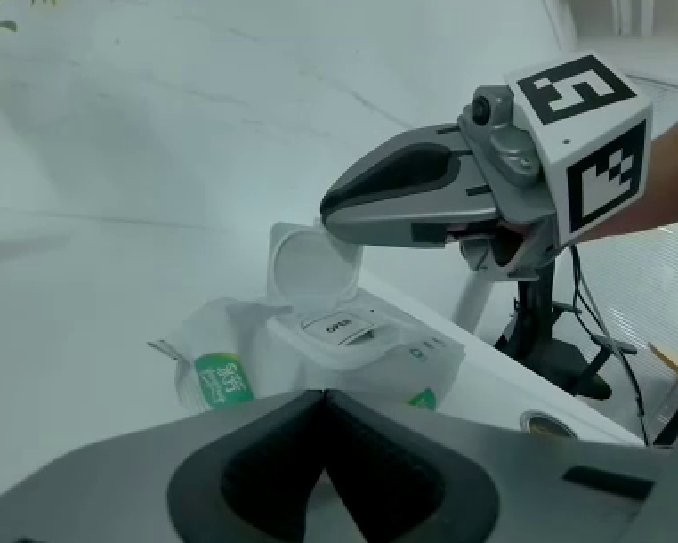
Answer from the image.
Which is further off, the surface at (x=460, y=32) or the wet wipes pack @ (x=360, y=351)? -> The surface at (x=460, y=32).
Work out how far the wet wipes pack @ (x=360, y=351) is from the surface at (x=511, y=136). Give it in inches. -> 6.1 inches.
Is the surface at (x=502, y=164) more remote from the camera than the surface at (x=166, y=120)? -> No.
